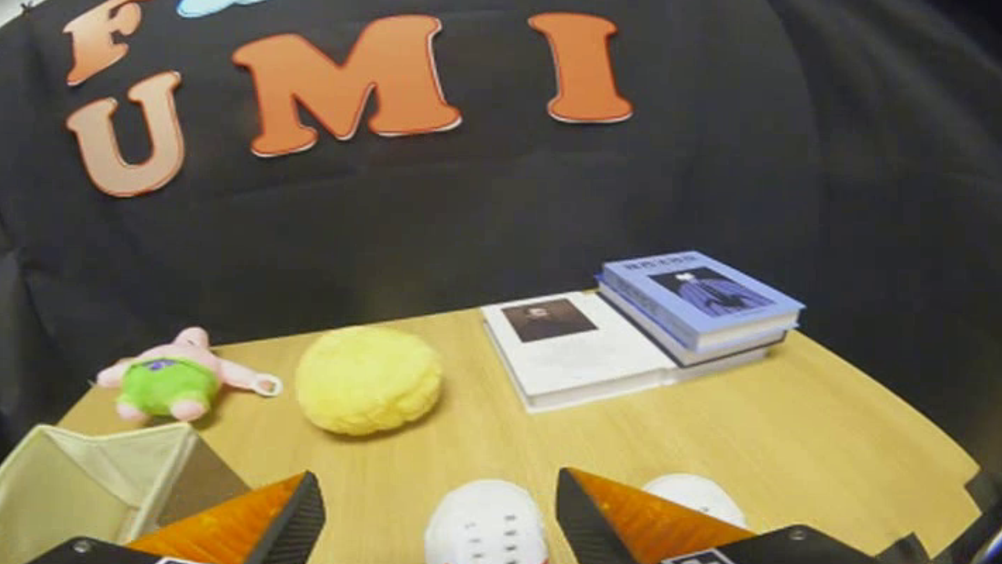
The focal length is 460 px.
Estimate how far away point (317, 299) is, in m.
0.86
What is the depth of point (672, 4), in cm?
58.0
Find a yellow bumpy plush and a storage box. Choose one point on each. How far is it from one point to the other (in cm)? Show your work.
Yellow bumpy plush: at (371, 368), depth ≈ 46.8 cm
Storage box: at (114, 484), depth ≈ 34.7 cm
Difference across the image ≈ 28.3 cm
Depth difference = 46.8 - 34.7 = 12.1 cm
Distance = √(difference across the image² + depth difference²) = √(28.3² + 12.1²) = 30.8 cm
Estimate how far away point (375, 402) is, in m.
0.44
